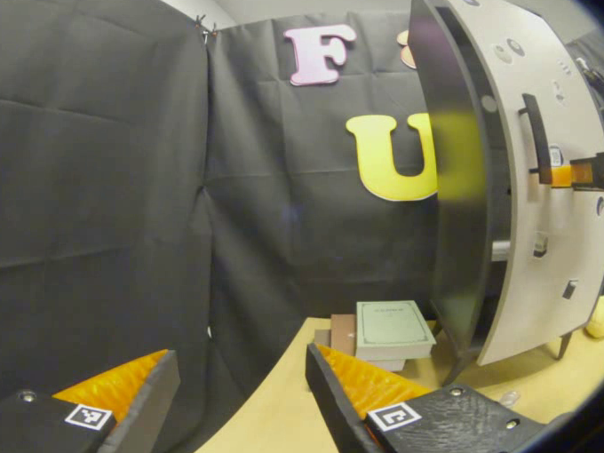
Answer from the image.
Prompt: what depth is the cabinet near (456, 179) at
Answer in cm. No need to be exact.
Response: 54 centimeters or so.

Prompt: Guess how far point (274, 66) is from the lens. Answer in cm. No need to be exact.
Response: That's 90 centimeters.

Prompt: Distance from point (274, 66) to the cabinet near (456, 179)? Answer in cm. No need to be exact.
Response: Just about 79 centimeters.

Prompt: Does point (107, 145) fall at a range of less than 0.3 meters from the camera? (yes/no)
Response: No

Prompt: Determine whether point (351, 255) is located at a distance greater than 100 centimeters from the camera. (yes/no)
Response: No

